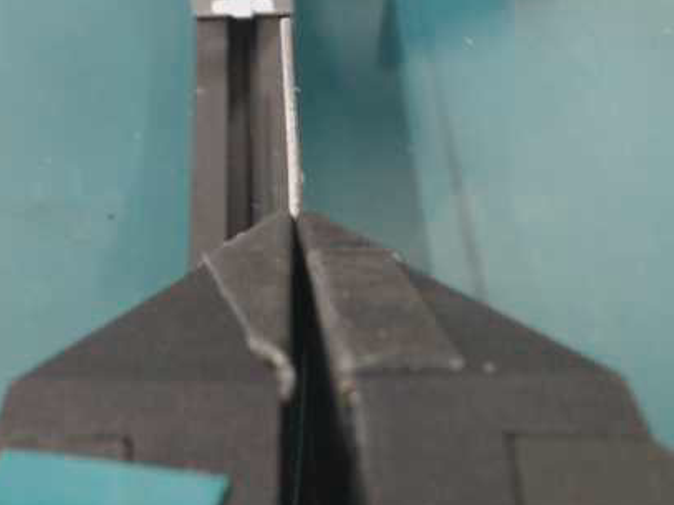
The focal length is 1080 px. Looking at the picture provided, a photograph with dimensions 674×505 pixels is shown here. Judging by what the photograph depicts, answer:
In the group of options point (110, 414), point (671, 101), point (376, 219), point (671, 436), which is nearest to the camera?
point (110, 414)

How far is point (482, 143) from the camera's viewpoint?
0.246 meters

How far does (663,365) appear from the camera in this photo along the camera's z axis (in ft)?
0.699

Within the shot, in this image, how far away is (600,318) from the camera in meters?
0.219

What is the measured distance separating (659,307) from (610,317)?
0.035 ft

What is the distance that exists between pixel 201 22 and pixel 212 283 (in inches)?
4.46

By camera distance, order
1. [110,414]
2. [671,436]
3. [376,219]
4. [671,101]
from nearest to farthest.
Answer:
[110,414] < [671,436] < [376,219] < [671,101]

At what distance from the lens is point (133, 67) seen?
0.257 m

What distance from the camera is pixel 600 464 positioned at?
0.257ft

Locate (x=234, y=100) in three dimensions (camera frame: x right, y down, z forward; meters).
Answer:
(-0.020, -0.030, 0.207)

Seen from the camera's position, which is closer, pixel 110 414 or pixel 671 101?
pixel 110 414

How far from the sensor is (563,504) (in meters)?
0.075

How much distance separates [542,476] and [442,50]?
0.648ft

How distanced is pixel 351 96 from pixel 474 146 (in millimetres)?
31

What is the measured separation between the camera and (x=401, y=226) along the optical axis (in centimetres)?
23.2

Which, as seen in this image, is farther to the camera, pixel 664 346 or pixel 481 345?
pixel 664 346

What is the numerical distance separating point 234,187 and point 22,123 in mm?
79

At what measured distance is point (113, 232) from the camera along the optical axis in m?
0.228

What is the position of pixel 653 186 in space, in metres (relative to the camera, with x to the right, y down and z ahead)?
(0.069, -0.015, 0.239)

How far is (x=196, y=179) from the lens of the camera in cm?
19.0

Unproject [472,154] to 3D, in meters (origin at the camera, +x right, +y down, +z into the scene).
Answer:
(0.030, -0.022, 0.244)

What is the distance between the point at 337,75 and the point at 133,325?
0.168 meters

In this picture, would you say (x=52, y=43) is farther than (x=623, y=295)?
Yes
